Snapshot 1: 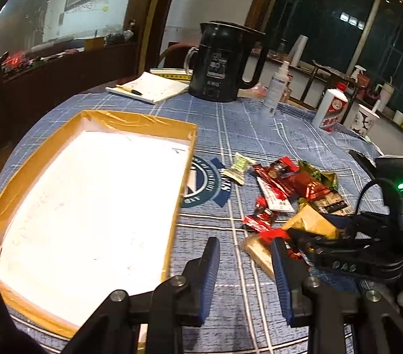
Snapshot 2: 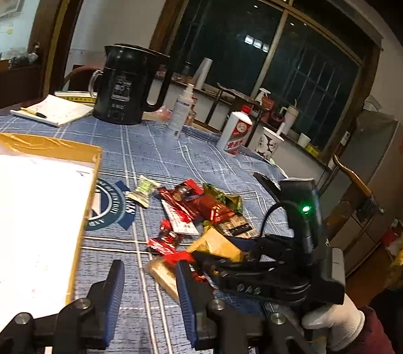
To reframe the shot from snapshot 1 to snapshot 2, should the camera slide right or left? right
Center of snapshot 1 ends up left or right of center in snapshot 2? left
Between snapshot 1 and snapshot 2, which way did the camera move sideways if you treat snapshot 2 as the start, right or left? left
